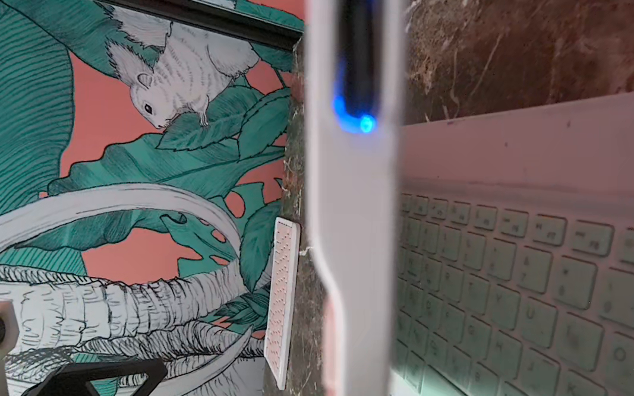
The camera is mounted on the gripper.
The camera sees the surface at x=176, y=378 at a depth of 0.732 meters.
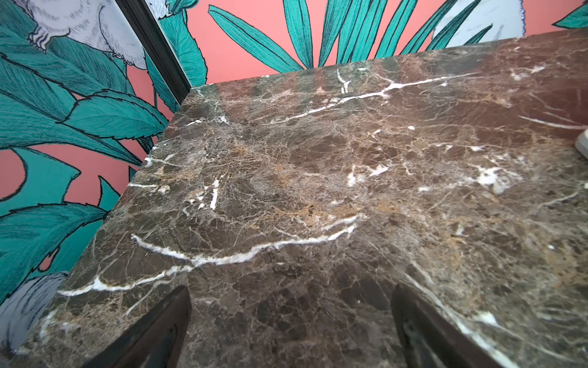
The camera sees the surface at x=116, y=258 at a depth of 0.210 meters.
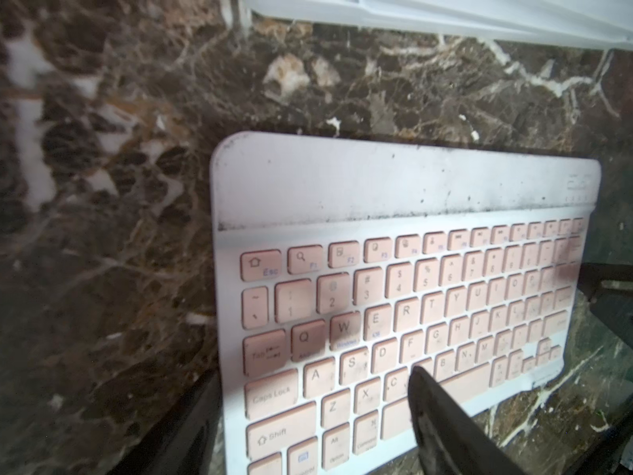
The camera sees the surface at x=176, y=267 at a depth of 0.086 meters.
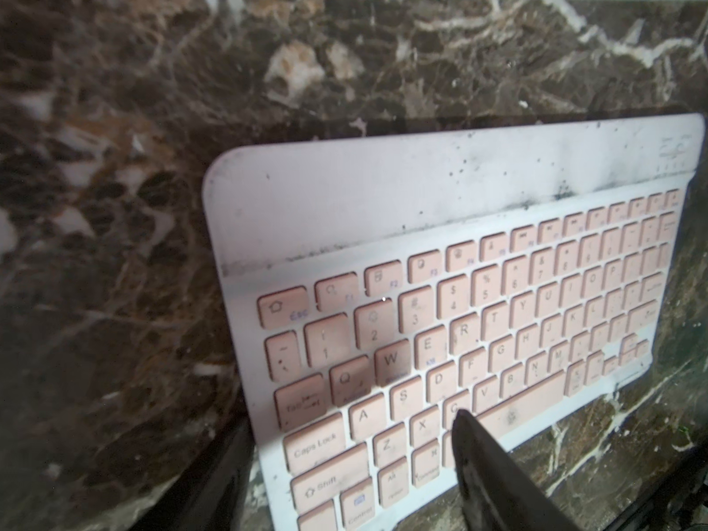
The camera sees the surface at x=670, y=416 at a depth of 0.266 meters.
